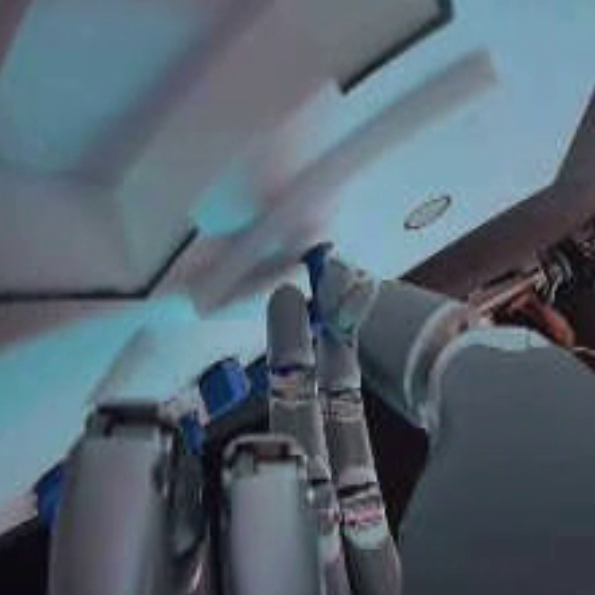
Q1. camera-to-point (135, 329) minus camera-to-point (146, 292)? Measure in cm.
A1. 5.4 centimetres

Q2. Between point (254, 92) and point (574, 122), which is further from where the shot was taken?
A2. point (574, 122)

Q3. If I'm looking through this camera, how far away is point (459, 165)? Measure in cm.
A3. 13.1 centimetres

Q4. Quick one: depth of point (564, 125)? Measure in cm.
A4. 13.5 centimetres

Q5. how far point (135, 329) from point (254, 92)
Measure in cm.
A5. 9.4 centimetres

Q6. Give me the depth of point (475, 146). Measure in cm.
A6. 12.2 centimetres

